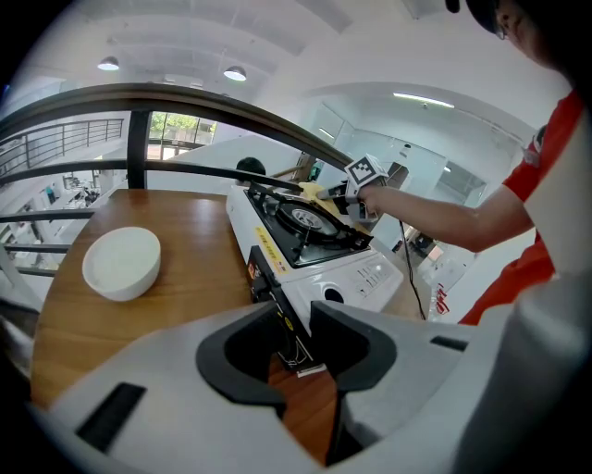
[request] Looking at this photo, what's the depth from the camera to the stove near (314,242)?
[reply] I'd estimate 213 mm.
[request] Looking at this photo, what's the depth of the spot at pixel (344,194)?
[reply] I'd estimate 355 mm.
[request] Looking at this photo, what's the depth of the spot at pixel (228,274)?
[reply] I'd estimate 191 mm.
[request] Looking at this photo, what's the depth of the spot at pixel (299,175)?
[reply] I'd estimate 2354 mm.
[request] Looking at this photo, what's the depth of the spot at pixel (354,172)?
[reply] I'd estimate 307 mm.
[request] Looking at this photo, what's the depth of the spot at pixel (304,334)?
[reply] I'd estimate 100 mm.
